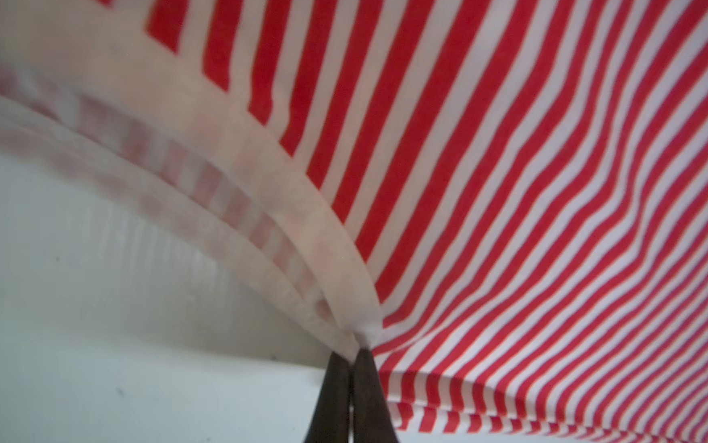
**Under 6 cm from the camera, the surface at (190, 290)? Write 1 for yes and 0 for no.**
0

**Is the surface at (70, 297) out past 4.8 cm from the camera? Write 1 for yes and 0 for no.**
1

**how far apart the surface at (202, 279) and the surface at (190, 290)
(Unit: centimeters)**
0.5 cm.

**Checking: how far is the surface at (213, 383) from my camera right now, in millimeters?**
101 mm.

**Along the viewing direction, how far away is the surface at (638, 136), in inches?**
3.5 in.

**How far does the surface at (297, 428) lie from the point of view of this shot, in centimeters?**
11.4 cm.

